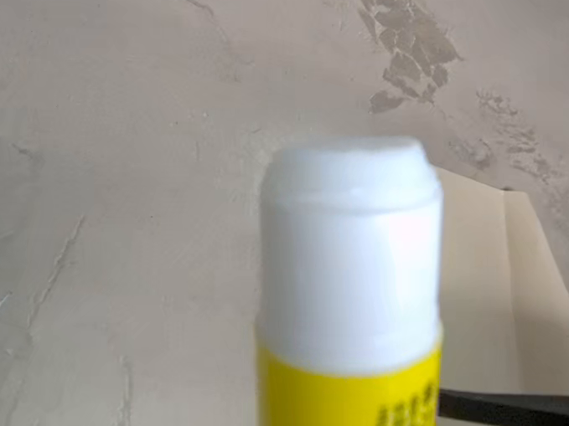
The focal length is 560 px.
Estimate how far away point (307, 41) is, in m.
0.348
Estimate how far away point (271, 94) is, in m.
0.318
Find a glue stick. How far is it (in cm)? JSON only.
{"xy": [350, 330], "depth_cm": 6.6}
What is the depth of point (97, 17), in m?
0.268
